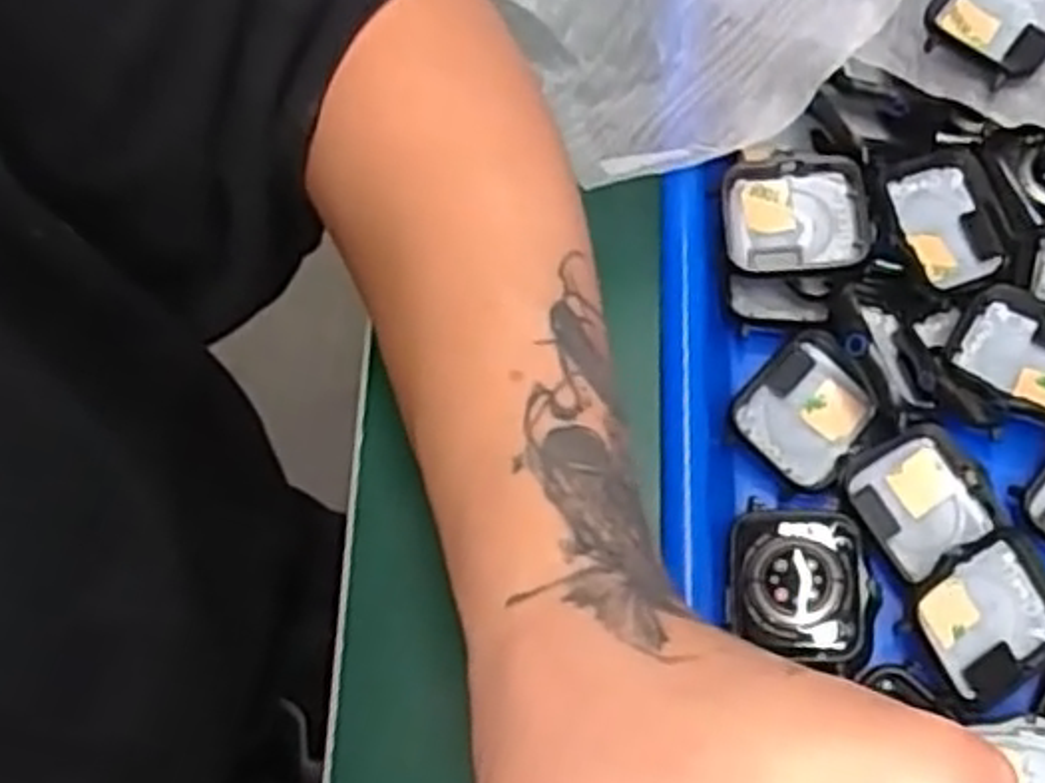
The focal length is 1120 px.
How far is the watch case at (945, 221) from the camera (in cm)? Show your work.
Edge pixels: (928, 155), (974, 287)
Actual size: about 4.2 cm
Size in pixels = sqrt((974 - 928)^2 + (287 - 155)^2) = 140 px
Depth = focal length * actual size / size in pixels = 1120 * 4.2 / 140 = 33.6 cm
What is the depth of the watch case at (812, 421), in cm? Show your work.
Edge pixels: (857, 368), (765, 462)
Actual size: about 3.9 cm
Size in pixels = sqrt((857 - 765)^2 + (462 - 368)^2) = 132 px
Depth = focal length * actual size / size in pixels = 1120 * 3.9 / 132 = 33.1 cm
